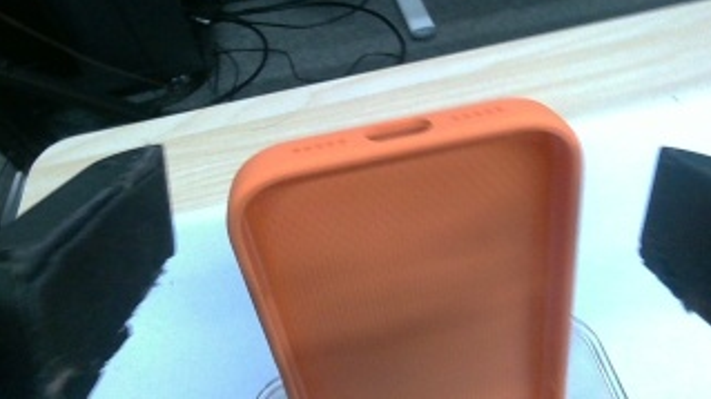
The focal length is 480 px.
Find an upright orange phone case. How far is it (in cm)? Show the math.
Position in the image: (415, 255)
Edges: (235, 248), (576, 248)
Size in the image = 576 - 235 = 341 px
Physical size ~ 7.7 cm
Depth = focal length * physical size / size in the image = 480 * 7.7 / 341 = 10.8 cm
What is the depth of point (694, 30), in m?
0.348
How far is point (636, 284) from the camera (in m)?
0.214
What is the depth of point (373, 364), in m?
0.127
